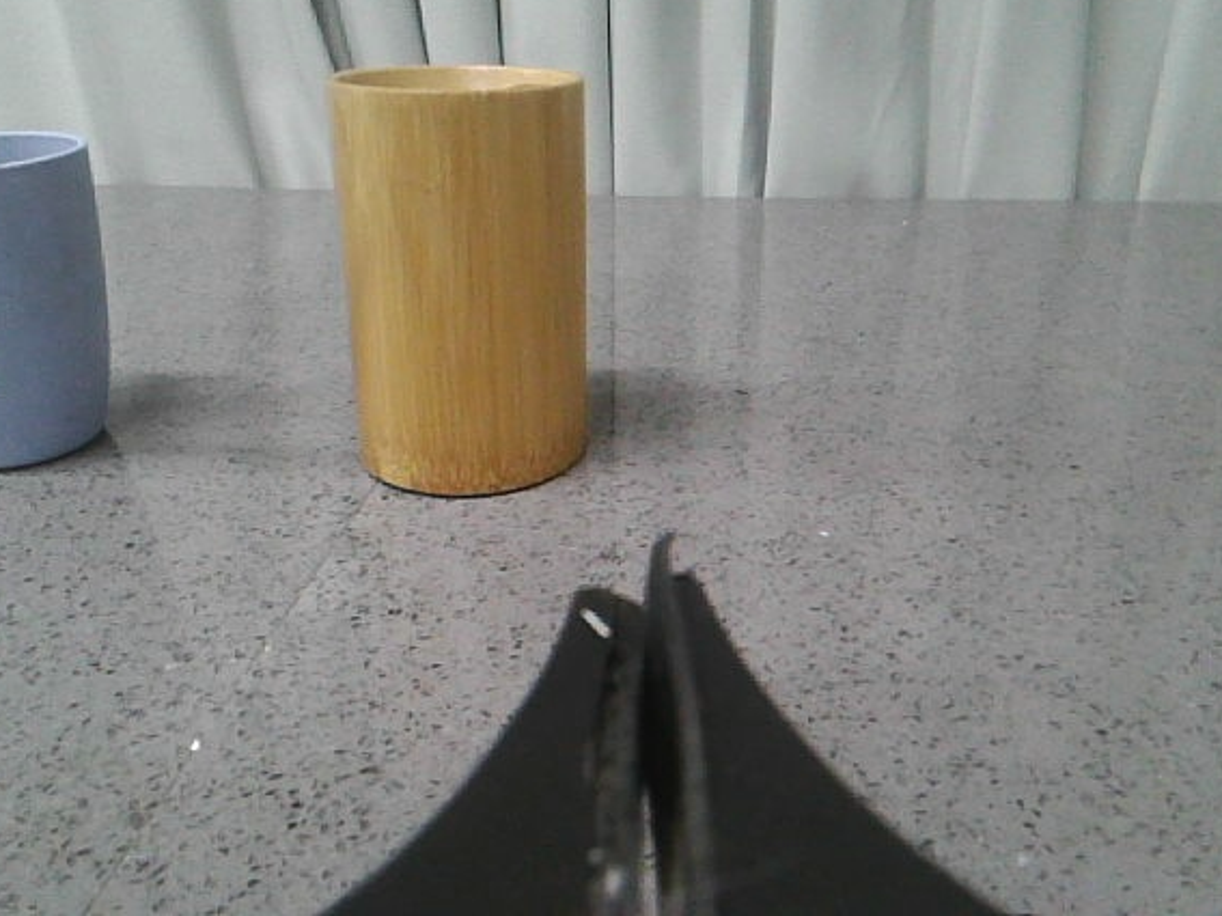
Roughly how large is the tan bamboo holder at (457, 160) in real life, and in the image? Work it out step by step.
Actual span ≈ 14.9 cm
Opposite edges: (456, 68), (466, 495)
Apparent span = √((466 − 456)² + (495 − 68)²) = 427 px
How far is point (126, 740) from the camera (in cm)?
24.4
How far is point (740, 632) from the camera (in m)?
0.28
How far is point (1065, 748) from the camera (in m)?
0.24
